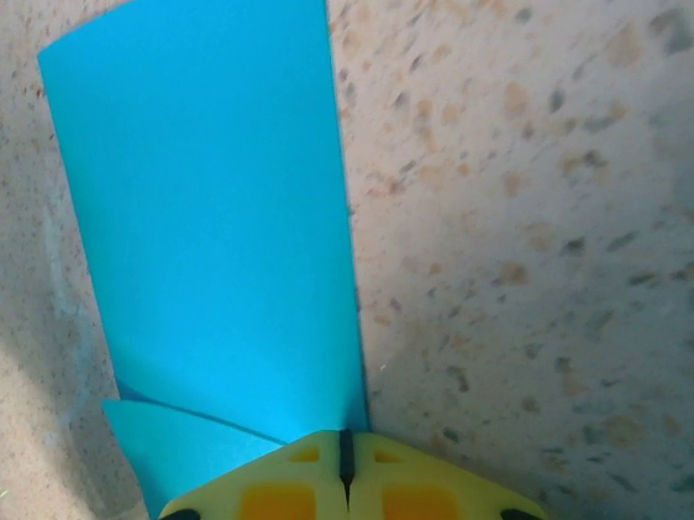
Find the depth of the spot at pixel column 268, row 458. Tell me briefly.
The distance between the lens and the spot at pixel column 268, row 458 is 8 centimeters.
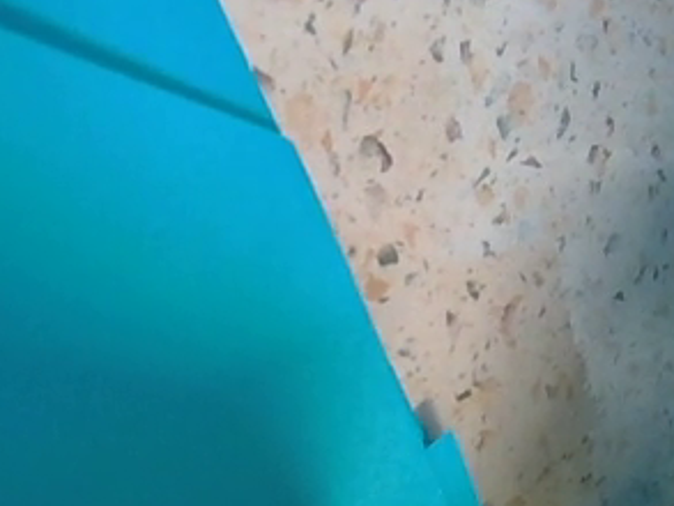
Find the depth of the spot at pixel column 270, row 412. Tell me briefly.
The distance between the lens and the spot at pixel column 270, row 412 is 8 centimeters.
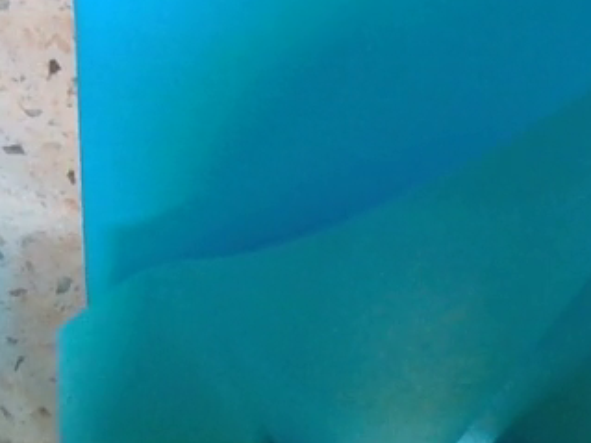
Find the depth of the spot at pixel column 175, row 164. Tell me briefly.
The distance between the lens and the spot at pixel column 175, row 164 is 9 centimeters.
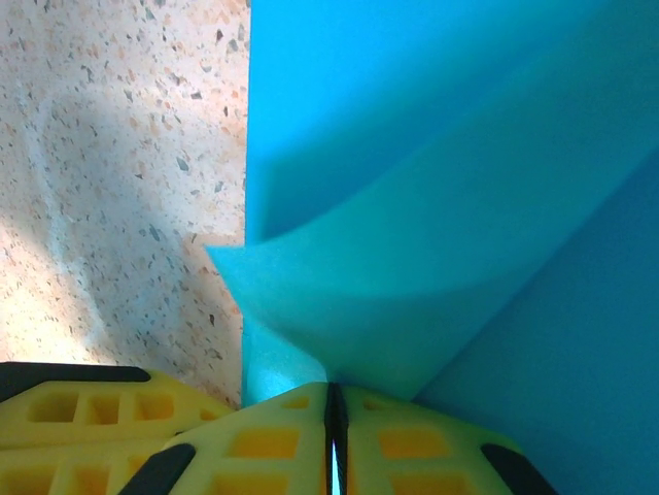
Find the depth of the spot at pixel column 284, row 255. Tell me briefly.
The distance between the lens and the spot at pixel column 284, row 255 is 8 centimeters.
